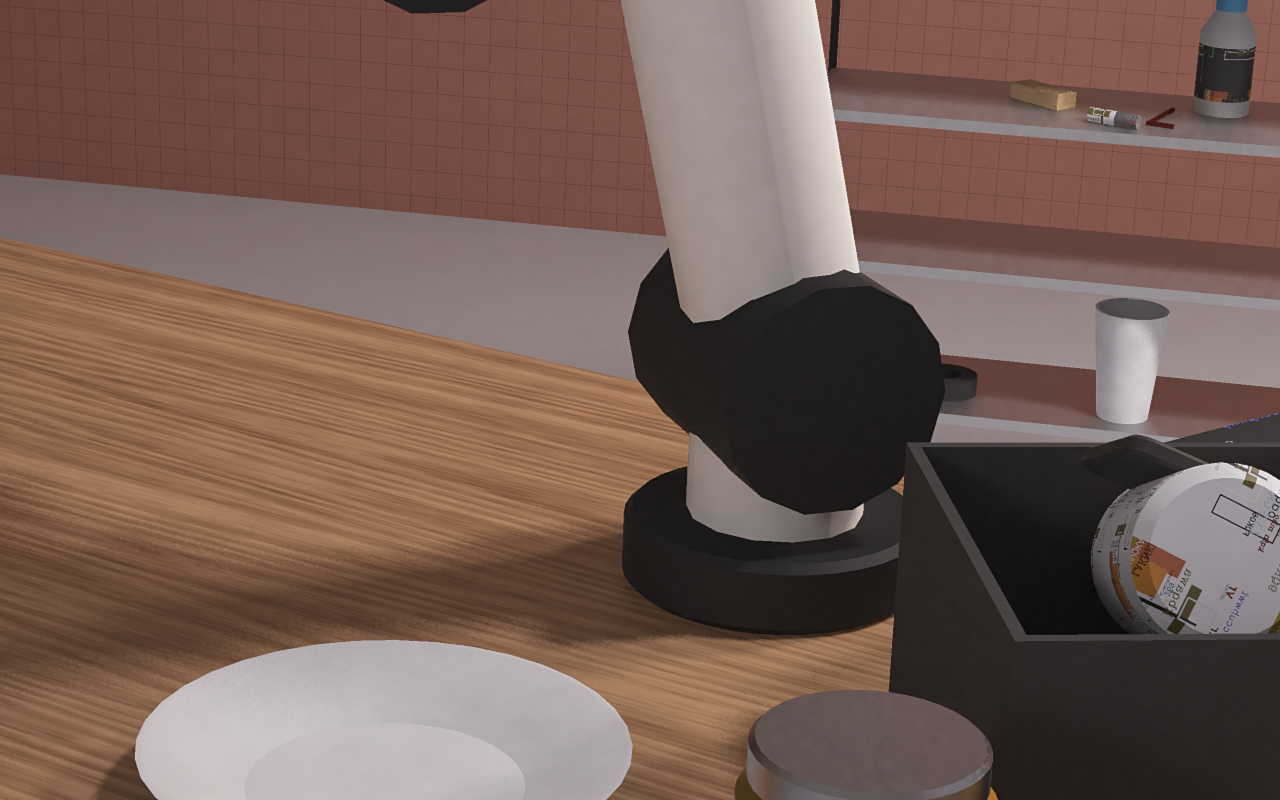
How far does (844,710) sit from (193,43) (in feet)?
12.361

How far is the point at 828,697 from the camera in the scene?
2.934ft

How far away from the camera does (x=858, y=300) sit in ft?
4.024

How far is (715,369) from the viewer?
1233mm

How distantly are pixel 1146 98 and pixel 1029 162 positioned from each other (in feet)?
4.967

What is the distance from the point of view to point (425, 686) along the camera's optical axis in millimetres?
1169

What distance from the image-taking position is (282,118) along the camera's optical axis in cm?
451.7

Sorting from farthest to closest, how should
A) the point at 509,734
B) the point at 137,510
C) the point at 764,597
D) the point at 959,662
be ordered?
1. the point at 137,510
2. the point at 764,597
3. the point at 509,734
4. the point at 959,662

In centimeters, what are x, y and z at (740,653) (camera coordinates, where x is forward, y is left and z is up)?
(124.2, -4.5, -11.3)

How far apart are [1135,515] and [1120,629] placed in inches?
5.45

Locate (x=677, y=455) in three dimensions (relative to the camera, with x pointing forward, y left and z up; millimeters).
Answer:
(1479, -20, -29)

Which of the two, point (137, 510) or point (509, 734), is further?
point (137, 510)

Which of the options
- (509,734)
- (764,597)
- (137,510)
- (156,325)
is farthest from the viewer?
(156,325)

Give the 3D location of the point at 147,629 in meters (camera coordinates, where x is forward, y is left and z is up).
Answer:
(1.243, 0.220, -0.102)

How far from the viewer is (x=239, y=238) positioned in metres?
4.345

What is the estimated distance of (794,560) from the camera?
1255 mm

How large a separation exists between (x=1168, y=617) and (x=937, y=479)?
0.384ft

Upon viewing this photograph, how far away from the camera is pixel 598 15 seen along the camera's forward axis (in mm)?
4353

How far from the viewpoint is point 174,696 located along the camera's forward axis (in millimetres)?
1128

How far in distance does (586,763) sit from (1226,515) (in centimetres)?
26.7

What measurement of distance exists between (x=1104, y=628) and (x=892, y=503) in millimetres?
164

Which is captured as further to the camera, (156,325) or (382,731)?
(156,325)

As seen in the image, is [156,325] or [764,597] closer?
[764,597]
